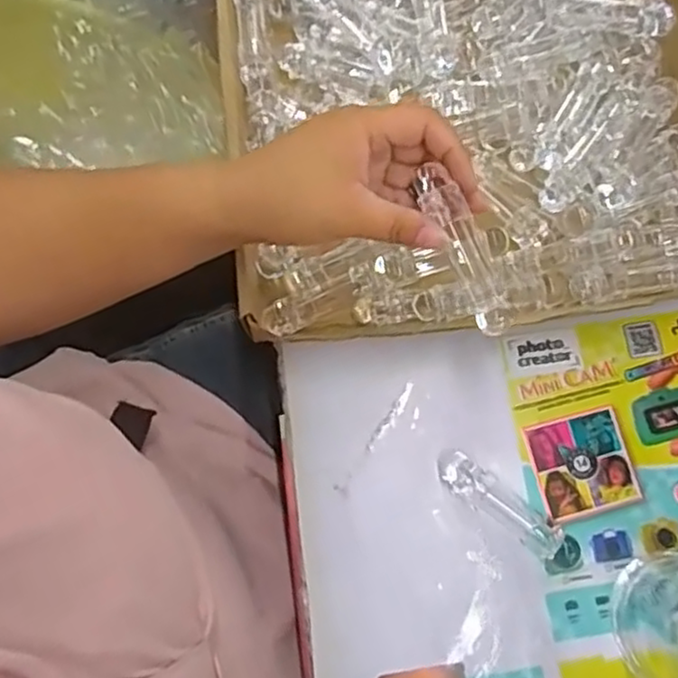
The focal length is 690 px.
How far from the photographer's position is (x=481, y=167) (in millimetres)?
460

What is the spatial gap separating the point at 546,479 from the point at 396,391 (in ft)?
0.36

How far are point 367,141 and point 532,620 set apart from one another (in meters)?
0.29

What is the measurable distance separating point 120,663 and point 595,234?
1.114ft

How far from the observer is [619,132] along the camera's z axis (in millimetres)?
437

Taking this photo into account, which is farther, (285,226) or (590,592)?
(590,592)

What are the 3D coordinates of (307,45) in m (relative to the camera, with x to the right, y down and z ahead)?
(-0.020, -0.198, 0.463)

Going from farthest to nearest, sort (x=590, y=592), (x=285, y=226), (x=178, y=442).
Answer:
(x=178, y=442) → (x=590, y=592) → (x=285, y=226)

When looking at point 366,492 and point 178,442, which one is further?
point 178,442

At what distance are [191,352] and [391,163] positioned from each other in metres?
0.28

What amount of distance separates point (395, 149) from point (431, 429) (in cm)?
17.8

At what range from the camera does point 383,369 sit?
0.45 metres

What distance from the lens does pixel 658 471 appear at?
42.6 centimetres

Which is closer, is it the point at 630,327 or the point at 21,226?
the point at 21,226

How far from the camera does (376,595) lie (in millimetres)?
421

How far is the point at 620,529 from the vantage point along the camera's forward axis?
42.1 centimetres

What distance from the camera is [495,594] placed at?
413mm

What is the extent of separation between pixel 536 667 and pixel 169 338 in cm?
37.4

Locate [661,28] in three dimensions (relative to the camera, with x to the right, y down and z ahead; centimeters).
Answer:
(21.2, -20.4, 42.8)

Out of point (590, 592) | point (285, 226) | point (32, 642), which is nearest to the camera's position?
point (32, 642)

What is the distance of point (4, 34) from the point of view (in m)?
0.74

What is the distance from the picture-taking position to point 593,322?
0.45 metres

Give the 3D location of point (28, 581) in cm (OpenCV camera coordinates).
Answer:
(-10.8, 8.5, 26.0)
